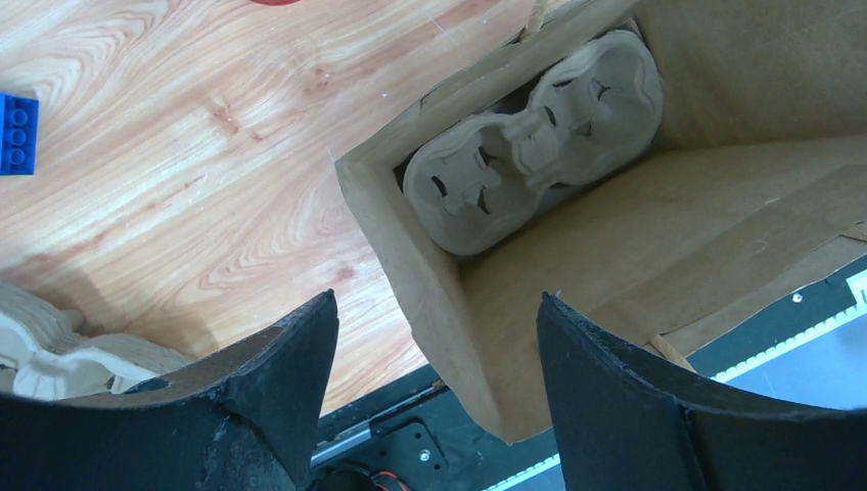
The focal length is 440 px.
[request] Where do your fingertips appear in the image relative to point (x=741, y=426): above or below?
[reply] above
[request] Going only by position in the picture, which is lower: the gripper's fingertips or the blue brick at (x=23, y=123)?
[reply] the gripper's fingertips
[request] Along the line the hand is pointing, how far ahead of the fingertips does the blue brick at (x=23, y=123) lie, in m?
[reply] approx. 0.226 meters
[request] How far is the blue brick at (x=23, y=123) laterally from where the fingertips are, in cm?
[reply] 34.4 centimeters left
